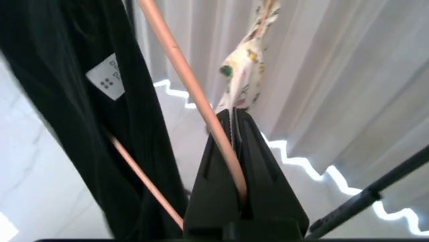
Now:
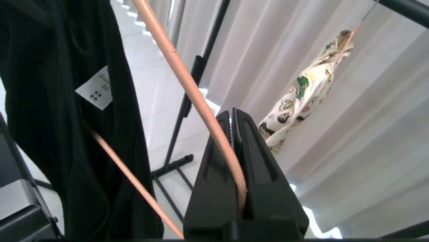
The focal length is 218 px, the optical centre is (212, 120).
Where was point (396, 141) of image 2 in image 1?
[357, 75]
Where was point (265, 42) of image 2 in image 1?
[201, 16]
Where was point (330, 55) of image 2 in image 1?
[259, 23]
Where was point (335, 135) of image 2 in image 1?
[300, 87]
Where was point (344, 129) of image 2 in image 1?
[306, 78]
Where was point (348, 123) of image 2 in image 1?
[308, 71]
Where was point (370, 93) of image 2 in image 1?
[319, 35]
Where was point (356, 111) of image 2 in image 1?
[312, 57]
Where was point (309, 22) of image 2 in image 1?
out of view
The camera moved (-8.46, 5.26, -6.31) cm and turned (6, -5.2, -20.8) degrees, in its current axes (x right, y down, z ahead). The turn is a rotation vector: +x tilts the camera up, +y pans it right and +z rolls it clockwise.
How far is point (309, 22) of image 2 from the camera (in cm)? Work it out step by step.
Same point in image 1: out of view, so can't triangulate
Estimated depth: about 104.9 cm
